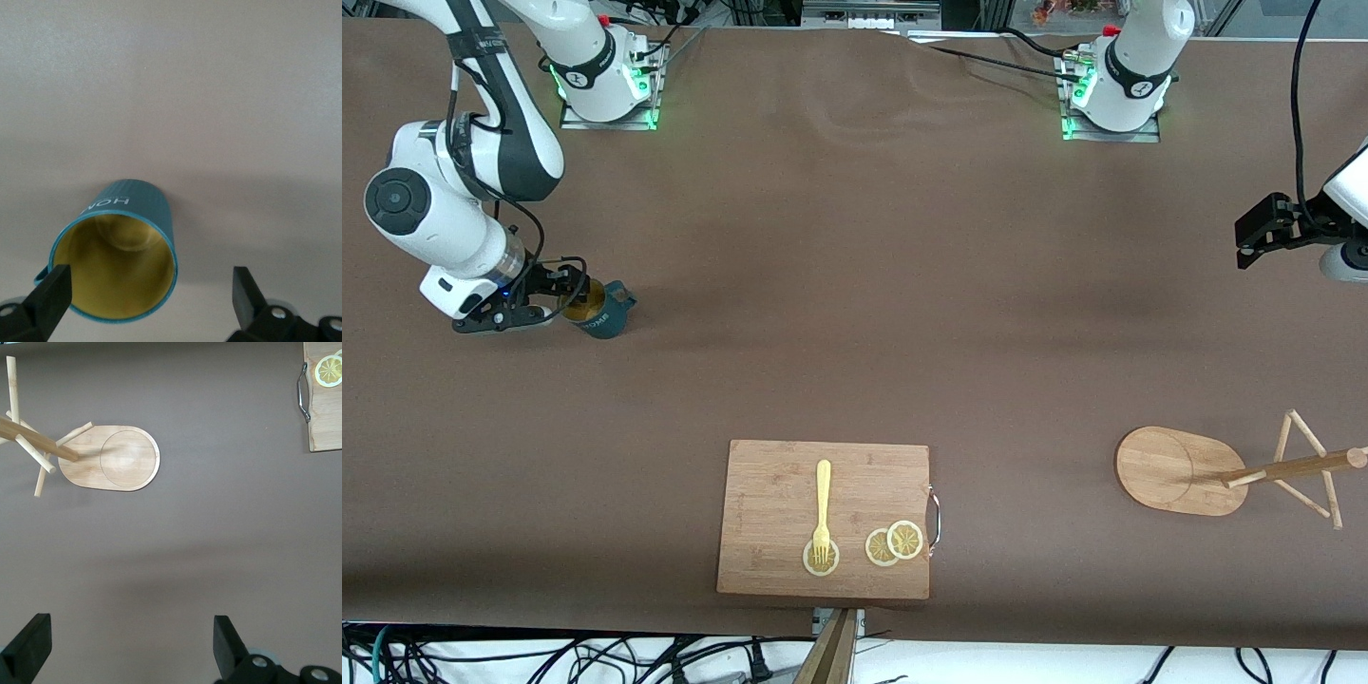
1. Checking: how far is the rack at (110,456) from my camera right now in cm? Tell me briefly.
Estimated at 57.9 cm.
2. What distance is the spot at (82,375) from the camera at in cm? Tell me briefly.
About 57.6 cm from the camera.
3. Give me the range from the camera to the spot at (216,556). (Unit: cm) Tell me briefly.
60.7 cm.
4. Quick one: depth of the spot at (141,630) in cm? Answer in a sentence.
The spot at (141,630) sits about 61.4 cm away.
